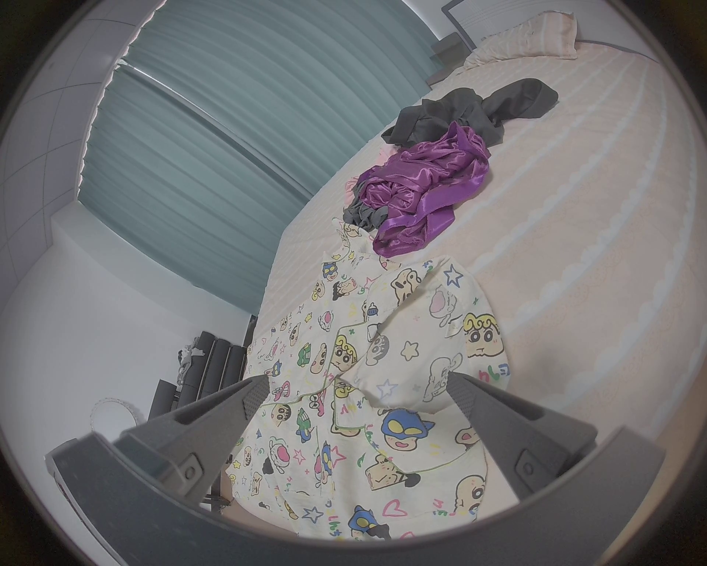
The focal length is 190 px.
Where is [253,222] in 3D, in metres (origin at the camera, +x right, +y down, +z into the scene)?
(-0.910, -0.550, 1.572)

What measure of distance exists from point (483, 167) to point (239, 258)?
206.3 cm

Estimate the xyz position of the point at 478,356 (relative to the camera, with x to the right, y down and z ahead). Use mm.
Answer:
(97, 57, 126)

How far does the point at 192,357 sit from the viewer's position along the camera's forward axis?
1.41 meters

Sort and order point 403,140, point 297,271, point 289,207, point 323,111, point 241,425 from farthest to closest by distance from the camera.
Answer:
point 289,207 > point 323,111 > point 297,271 > point 403,140 > point 241,425

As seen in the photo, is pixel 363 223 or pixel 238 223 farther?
pixel 238 223

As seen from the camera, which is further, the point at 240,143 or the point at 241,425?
the point at 240,143

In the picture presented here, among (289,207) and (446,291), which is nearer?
(446,291)

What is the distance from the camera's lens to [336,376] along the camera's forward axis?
24.2cm

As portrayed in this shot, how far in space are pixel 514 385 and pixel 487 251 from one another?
14.4cm

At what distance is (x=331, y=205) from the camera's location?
29.47 inches

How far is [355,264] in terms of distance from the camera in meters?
0.31

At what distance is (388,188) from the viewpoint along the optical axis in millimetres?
334

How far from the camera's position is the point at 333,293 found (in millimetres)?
359

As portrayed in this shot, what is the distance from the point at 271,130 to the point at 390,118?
915 mm

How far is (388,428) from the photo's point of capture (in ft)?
0.44

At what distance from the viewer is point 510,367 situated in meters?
0.12

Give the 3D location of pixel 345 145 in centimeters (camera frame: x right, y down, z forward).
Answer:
(-5.8, -105.5, 127.2)

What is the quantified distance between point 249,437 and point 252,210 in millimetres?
1680

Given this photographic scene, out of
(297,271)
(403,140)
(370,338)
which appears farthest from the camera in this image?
(297,271)

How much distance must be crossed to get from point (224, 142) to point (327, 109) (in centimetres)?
82.1

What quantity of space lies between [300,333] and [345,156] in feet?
4.71

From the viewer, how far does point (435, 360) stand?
17.2cm
